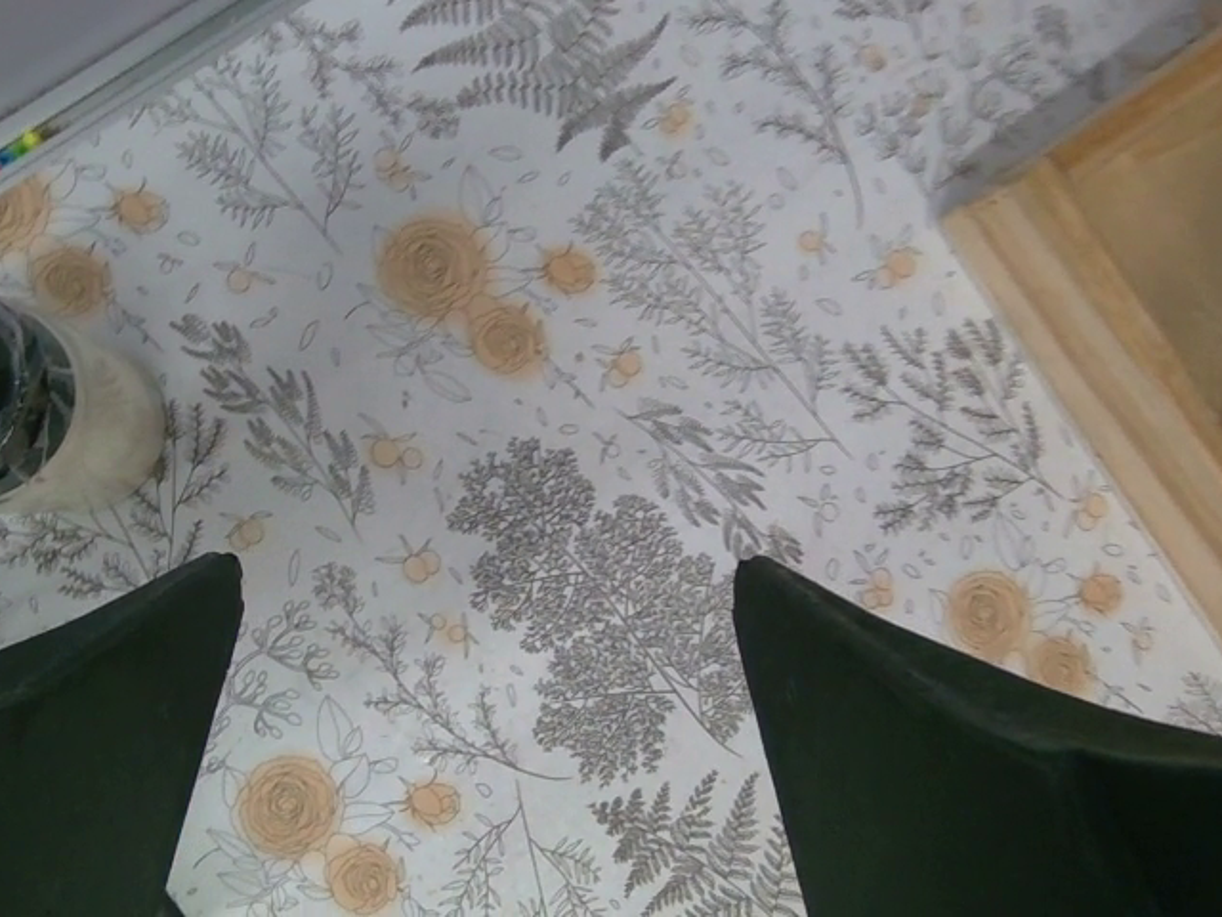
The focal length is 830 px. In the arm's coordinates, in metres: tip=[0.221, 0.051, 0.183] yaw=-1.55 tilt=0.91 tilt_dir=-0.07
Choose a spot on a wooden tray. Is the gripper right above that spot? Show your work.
Wooden tray: pixel (1175, 285)
Spot straight below the gripper: (442, 531)
Gap right in the picture ~ 0.328 m
Gap up in the picture ~ 0.108 m
Picture right, in the arm's axes = (cos(yaw), sin(yaw)) = (cos(-1.55), sin(-1.55)) = (0.021, -1.000)
Picture up, in the arm's axes = (-sin(yaw), cos(yaw)) = (1.000, 0.021)
Move = gap right * picture right + gap up * picture up = 0.328 * (0.021, -1.000) + 0.108 * (1.000, 0.021) = (0.115, -0.326) m
Goal = tip + move = (0.221, 0.051) + (0.115, -0.326) = (0.336, -0.275) m
Length of the move = sqrt(0.115**2 + (-0.326)**2) = 0.346 m
Lined up (within 0.02 m)? 0.346 >= 0.02, so no
